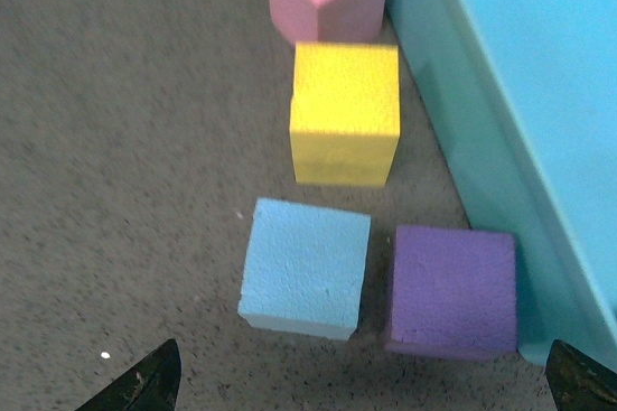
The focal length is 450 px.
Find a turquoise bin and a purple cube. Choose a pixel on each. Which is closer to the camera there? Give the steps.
Turquoise bin: pixel (545, 77), depth ≈ 31.6 cm
Purple cube: pixel (454, 301), depth ≈ 20.8 cm
Depths: 20.8 < 31.6
Closer: purple cube
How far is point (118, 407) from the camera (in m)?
0.077
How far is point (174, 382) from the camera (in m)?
0.097
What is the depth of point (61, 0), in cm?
34.1
